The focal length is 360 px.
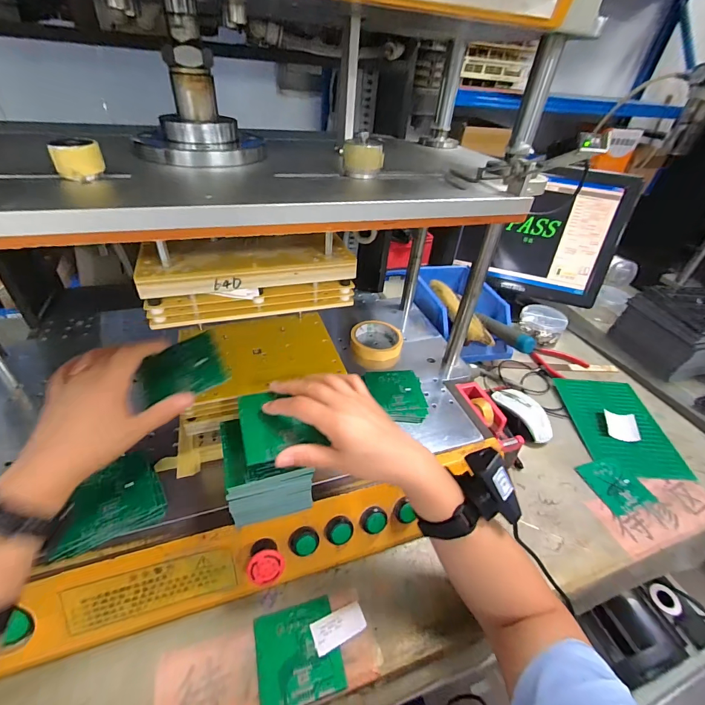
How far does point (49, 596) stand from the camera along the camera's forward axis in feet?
1.10

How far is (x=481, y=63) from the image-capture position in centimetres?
150.0

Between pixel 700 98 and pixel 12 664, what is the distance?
4.821 feet

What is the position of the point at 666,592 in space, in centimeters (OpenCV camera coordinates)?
(49.7, 38.1, 56.9)

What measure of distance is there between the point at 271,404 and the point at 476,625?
319mm

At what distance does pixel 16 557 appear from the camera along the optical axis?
248 millimetres

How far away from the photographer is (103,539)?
0.35 metres

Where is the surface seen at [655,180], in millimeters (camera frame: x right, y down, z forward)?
(878, -498, 1040)

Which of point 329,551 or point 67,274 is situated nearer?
point 329,551

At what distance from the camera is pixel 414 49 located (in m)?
0.53

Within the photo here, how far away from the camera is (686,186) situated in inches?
36.91

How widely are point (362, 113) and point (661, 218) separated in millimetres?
929

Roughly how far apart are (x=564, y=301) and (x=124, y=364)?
866 mm

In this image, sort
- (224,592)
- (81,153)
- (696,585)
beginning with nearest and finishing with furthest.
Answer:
(81,153) < (224,592) < (696,585)

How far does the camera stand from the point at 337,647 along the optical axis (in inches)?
14.40

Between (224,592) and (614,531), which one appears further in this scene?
(614,531)

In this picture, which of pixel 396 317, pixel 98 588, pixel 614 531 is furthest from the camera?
pixel 396 317

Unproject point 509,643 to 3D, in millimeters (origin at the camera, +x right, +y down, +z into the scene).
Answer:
(154, 285, 352)

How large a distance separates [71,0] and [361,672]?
2.624 ft

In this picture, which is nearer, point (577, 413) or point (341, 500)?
point (341, 500)

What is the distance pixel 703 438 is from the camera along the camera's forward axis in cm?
63.9

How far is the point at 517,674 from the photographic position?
33.9 cm

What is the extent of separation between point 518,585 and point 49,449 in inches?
16.47
